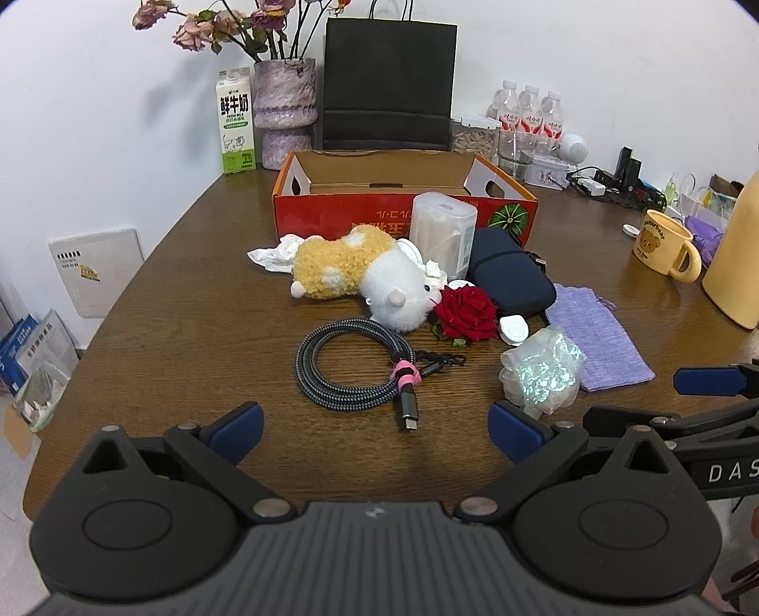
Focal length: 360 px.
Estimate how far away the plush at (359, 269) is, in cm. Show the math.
True size ≈ 13.6 cm
Edge pixels: (297, 249), (439, 296)
Size in pixels = √((439 - 297)² + (296 - 249)²) = 150 px
Distance = focal length × true size / size in pixels = 360 × 13.6 / 150 = 32.6 cm
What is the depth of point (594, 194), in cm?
70.1
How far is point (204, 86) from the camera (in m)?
0.625
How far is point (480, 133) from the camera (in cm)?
64.8
